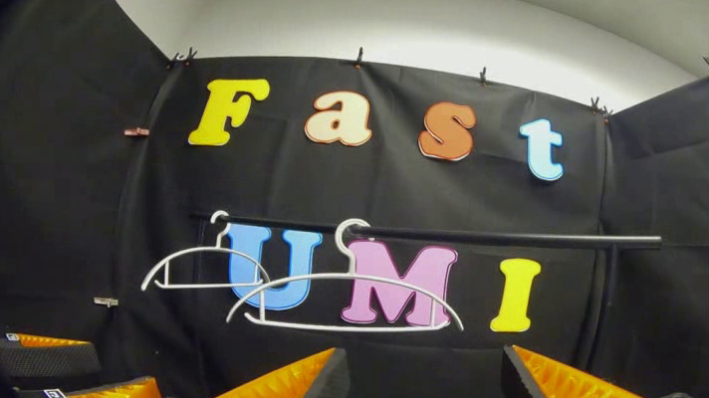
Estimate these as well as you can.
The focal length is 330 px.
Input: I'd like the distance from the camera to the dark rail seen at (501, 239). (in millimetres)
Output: 347 mm
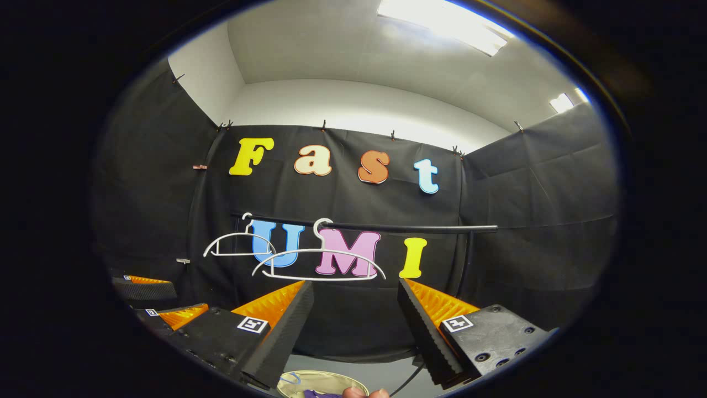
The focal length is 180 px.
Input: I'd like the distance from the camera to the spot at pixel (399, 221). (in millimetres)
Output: 1033 mm
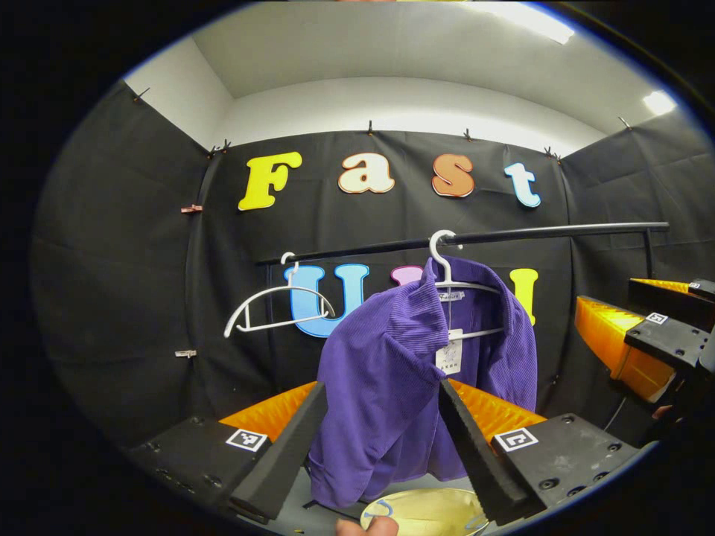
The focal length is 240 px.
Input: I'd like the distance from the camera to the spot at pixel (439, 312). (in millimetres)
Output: 300 mm
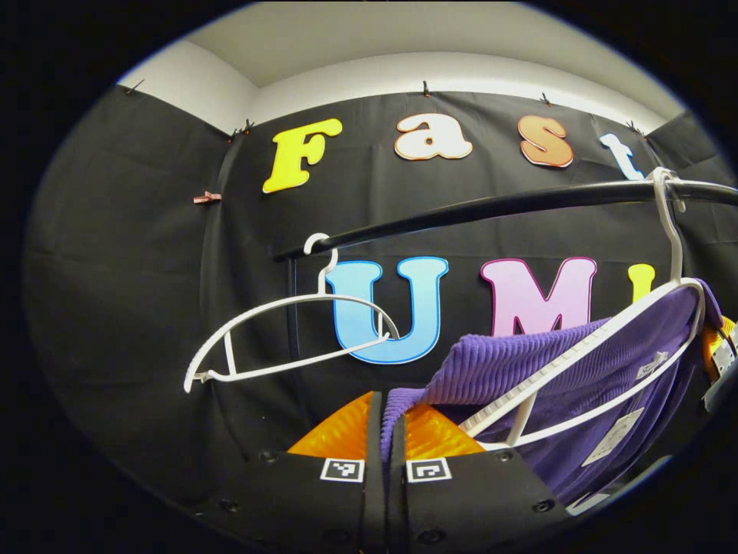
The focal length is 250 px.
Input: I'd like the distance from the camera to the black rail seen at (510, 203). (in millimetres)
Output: 146 mm
